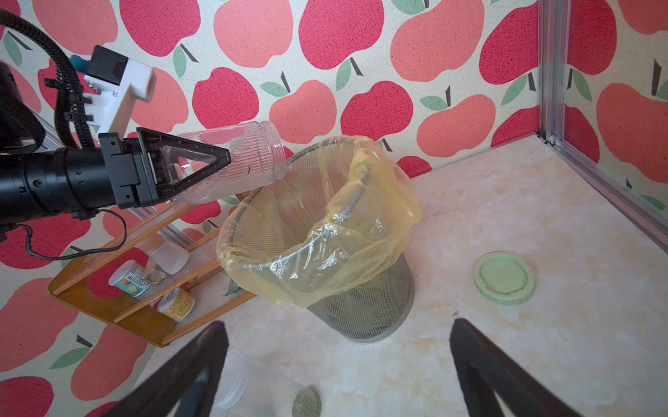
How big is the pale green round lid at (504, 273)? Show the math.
Real size ≈ 8.4 cm
Endpoints: (504, 252), (504, 305)
Size in the image = 305 - 252 = 53 px
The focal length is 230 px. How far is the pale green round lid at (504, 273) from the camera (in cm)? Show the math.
Distance from the camera = focal length × real size / size in the image = 230 × 8.4 / 53 = 36.5 cm
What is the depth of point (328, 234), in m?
0.23
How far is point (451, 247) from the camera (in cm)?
45.7
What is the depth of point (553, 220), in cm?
39.8
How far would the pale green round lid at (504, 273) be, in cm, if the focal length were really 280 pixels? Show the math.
Distance from the camera = focal length × real size / size in the image = 280 × 8.4 / 53 = 44.4 cm
